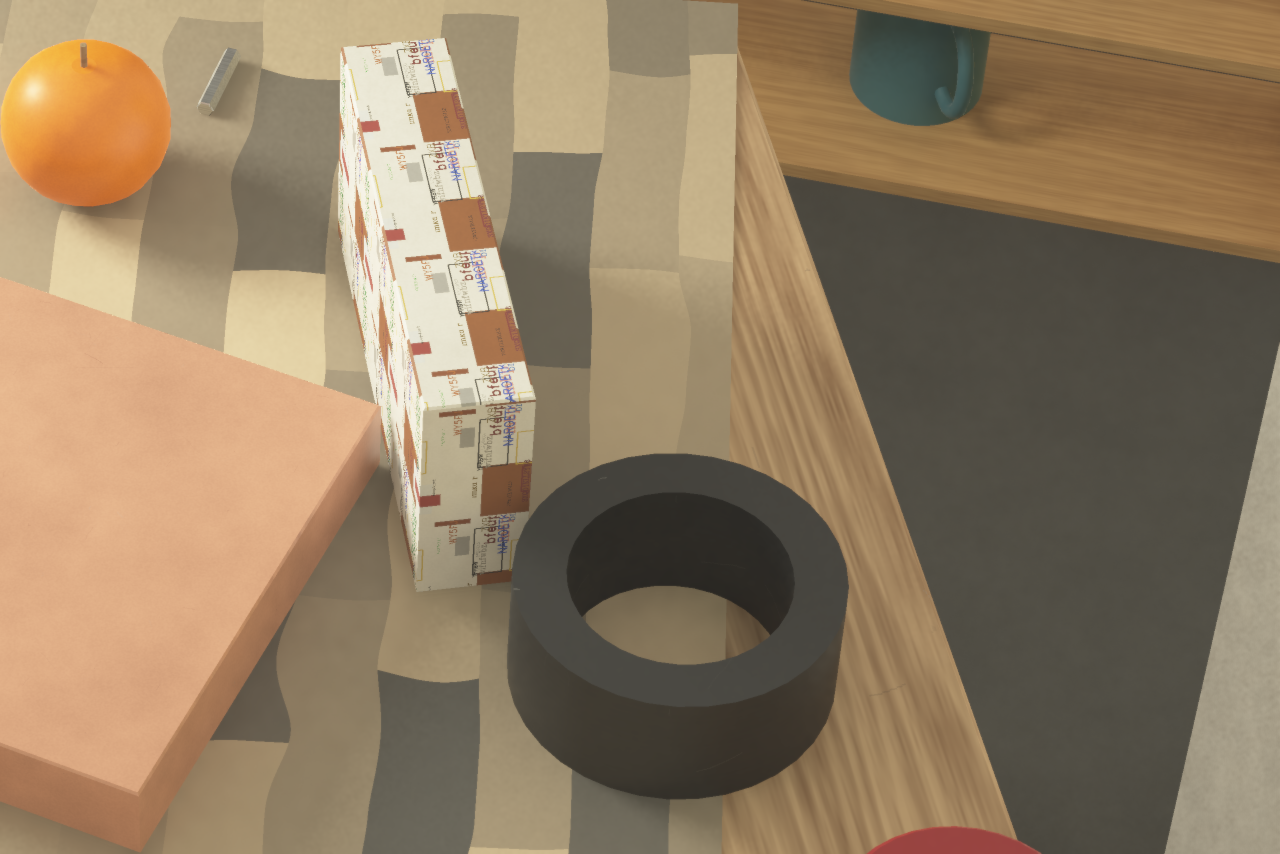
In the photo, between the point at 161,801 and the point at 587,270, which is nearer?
the point at 161,801

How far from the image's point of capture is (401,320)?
1.59 m

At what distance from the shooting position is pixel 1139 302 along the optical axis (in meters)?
2.91

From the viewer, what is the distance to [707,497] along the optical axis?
5.263 ft

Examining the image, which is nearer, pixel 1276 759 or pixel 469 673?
pixel 469 673

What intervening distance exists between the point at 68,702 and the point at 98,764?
0.092 ft

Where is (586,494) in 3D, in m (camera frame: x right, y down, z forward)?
(-0.018, 0.023, 1.601)

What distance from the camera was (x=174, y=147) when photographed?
177.3 centimetres

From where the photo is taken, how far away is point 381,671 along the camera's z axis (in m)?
1.60

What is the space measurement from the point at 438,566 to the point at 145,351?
0.434 feet

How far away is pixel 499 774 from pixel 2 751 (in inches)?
6.49

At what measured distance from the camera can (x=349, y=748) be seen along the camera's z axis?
5.190 ft

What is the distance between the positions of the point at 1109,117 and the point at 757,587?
1432mm

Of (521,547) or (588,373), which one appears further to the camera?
(588,373)

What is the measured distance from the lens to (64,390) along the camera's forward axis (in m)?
1.64

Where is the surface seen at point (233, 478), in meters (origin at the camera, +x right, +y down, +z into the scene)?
(-0.138, 0.018, 1.620)

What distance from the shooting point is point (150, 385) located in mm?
1647
